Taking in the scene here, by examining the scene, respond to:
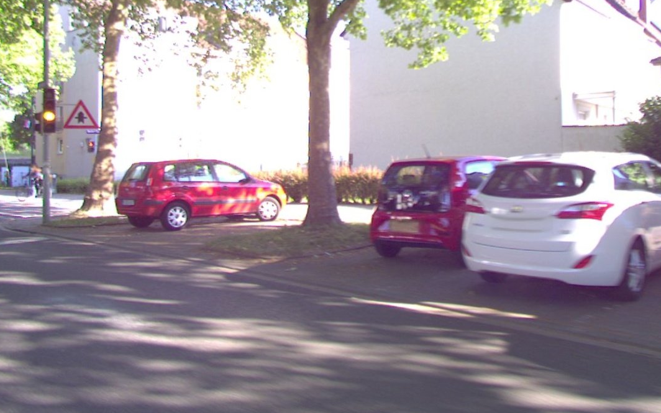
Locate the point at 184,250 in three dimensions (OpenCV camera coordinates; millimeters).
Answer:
(-2405, 692, 10835)

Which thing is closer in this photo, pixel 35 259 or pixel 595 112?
pixel 35 259

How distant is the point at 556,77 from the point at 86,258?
16.5m

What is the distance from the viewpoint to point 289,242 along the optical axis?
32.6ft

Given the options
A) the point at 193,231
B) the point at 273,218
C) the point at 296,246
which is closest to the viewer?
the point at 296,246

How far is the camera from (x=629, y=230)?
18.9 ft

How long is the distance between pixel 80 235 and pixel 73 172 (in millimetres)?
33180

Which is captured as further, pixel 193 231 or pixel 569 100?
pixel 569 100

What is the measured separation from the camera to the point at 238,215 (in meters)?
14.9

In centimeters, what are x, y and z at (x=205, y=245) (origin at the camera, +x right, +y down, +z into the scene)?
(-214, 64, 1128)

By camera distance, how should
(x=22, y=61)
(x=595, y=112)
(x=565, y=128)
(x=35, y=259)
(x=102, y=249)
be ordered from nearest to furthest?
(x=35, y=259) < (x=102, y=249) < (x=565, y=128) < (x=595, y=112) < (x=22, y=61)

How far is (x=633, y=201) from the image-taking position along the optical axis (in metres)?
5.93

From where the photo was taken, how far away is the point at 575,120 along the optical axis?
71.4 ft

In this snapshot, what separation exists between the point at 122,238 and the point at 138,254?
7.76ft

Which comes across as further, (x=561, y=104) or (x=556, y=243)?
(x=561, y=104)

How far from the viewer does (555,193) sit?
646 cm

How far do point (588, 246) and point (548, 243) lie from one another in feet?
1.19

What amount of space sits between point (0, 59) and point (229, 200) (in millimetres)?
22010

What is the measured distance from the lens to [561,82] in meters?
20.8

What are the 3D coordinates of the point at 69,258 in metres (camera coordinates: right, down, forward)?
(-4.12, 0.77, 10.57)

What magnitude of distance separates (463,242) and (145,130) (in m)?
40.4

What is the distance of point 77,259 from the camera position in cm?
1048

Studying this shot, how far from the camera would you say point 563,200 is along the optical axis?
18.7 ft
